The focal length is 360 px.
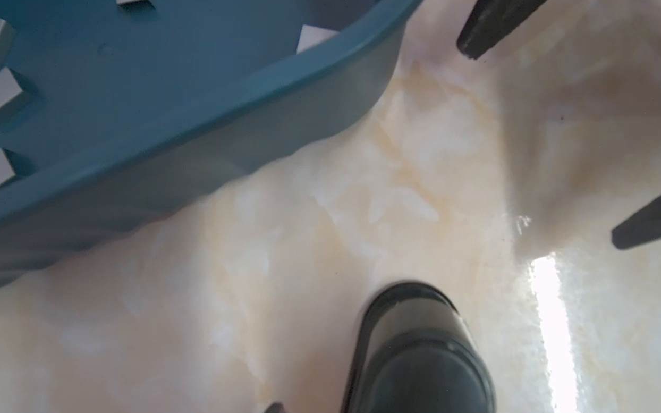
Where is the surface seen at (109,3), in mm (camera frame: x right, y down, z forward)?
(-90, -78, 163)

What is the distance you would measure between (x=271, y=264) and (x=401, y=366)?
3.15 inches

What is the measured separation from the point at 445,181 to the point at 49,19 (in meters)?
0.173

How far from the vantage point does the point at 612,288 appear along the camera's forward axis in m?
0.119

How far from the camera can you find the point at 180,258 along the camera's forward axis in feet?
0.468

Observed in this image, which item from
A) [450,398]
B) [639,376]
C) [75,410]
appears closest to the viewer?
[450,398]

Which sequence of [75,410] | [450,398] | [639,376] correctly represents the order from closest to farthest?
[450,398] → [639,376] → [75,410]

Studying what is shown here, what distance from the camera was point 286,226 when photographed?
140mm

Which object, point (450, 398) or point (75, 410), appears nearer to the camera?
point (450, 398)

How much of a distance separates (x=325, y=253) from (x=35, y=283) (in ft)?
0.361

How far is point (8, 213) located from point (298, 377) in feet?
0.300

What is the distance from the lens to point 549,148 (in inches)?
5.18

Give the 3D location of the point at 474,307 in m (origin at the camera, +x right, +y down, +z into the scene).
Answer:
(0.053, 0.035, 0.125)

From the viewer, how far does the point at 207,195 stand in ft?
0.478

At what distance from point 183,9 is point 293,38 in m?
0.047

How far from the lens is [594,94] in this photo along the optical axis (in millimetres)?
133

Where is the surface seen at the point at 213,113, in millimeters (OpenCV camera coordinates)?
(-23, -18, 77)

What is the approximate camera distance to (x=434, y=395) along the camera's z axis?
6.5cm

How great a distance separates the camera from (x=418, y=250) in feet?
0.430

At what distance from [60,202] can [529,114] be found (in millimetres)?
151

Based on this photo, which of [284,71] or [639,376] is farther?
[639,376]

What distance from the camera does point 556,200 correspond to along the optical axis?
0.418ft

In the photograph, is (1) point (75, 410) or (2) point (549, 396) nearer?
(2) point (549, 396)
